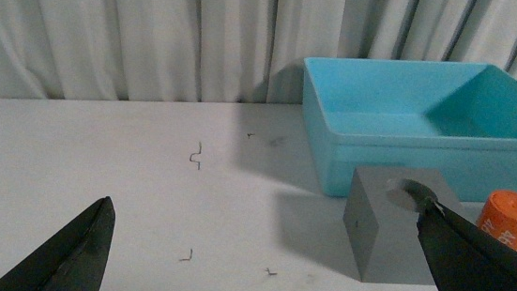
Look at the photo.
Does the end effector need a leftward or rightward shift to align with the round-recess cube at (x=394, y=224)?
right
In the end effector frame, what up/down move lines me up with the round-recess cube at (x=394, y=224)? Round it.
down by 18cm
